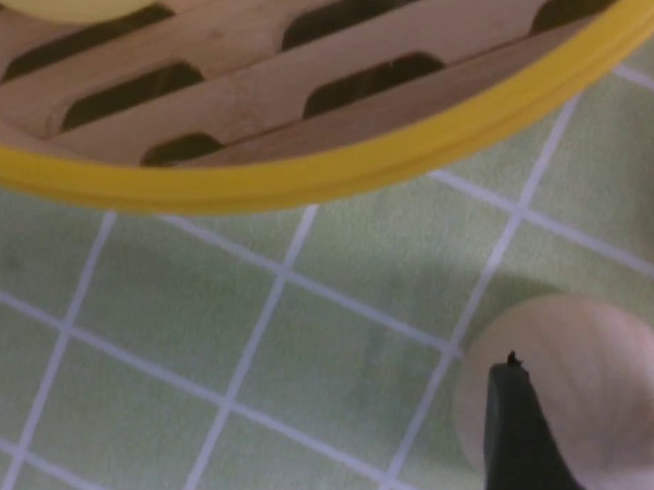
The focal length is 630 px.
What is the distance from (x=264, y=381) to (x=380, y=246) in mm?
49

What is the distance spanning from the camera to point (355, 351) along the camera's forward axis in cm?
16.9

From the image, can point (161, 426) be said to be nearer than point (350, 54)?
No

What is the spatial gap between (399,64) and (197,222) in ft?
0.229

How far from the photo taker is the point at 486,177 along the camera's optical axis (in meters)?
0.160

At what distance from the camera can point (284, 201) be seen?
10.7 cm

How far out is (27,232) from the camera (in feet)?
0.595

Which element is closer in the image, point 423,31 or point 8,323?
point 423,31

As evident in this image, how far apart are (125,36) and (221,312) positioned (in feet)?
0.238

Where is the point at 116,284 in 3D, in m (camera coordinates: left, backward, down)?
(0.058, -0.178, 0.011)

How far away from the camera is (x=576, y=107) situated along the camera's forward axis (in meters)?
0.155

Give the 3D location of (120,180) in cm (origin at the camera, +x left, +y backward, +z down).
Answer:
(3.3, -10.5, -1.0)

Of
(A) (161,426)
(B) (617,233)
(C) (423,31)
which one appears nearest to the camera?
(C) (423,31)

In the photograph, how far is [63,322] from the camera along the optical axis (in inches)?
7.15

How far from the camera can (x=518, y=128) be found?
0.104 meters

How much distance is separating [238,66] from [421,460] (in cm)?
11.0

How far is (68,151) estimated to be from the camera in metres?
0.145

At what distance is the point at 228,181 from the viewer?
4.08 inches

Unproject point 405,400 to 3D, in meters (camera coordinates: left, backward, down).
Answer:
(-0.021, -0.168, 0.042)

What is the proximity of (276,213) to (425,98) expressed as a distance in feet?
0.176

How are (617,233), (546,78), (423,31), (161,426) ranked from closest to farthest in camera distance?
1. (546,78)
2. (423,31)
3. (617,233)
4. (161,426)

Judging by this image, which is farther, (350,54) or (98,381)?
(98,381)

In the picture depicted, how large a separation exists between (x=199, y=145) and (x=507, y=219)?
3.06 inches
